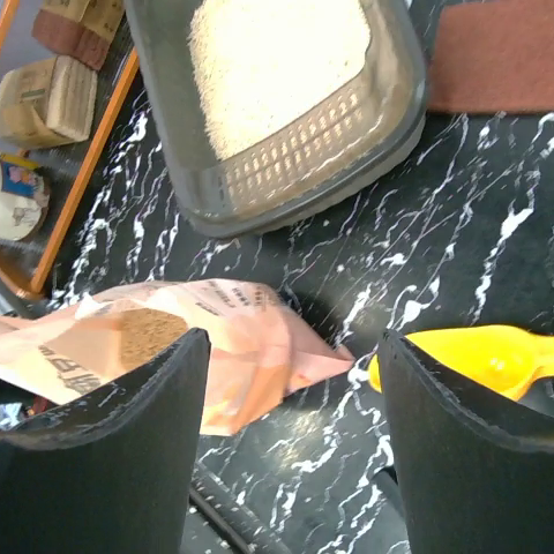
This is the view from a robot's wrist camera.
With the gripper as reference, the litter box at (334,150) sits to the right.
To line up with the yellow scoop at (502,357), the gripper must shift right.
The distance between the lens and the yellow scoop at (502,357) is 31.7 centimeters.
The litter box at (334,150) has a depth from the camera of 36.1 centimeters.
